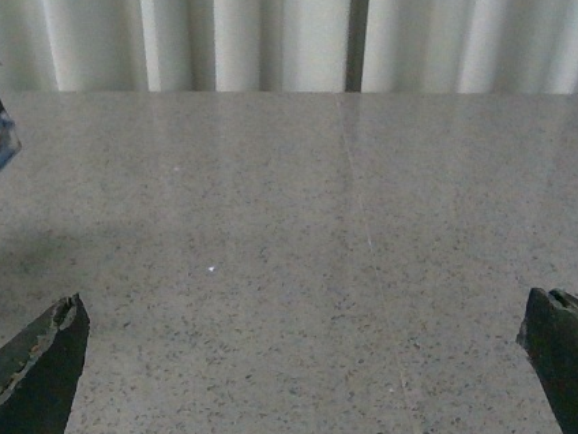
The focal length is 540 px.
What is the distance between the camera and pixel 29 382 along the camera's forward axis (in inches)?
2.99

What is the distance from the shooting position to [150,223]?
1.345ft

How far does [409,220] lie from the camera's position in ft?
1.410

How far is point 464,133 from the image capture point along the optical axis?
1.873ft

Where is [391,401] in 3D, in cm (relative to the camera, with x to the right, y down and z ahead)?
(5.2, 9.4, 28.6)

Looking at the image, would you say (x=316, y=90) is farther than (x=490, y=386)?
Yes

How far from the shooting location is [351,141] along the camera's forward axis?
0.545 metres

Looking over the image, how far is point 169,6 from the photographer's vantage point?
2.027ft

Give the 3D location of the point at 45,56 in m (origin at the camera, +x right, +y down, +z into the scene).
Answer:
(-0.315, -0.207, 0.668)

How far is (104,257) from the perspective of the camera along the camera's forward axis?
37.2 cm

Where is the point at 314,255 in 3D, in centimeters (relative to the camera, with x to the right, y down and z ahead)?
(1.7, 2.7, 38.5)

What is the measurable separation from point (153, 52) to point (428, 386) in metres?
0.509

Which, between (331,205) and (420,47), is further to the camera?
(420,47)

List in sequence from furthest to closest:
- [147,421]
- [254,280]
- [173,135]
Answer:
[173,135] → [254,280] → [147,421]

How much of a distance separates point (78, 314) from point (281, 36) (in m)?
0.622

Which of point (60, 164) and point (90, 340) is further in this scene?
point (60, 164)

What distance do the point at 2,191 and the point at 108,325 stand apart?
0.201 meters

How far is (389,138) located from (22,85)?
483 mm

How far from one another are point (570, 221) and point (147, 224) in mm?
327

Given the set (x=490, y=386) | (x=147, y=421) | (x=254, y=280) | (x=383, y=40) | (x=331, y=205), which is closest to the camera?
(x=147, y=421)

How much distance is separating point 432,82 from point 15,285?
21.87 inches

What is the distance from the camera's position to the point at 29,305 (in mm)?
329

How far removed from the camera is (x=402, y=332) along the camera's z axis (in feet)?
1.074
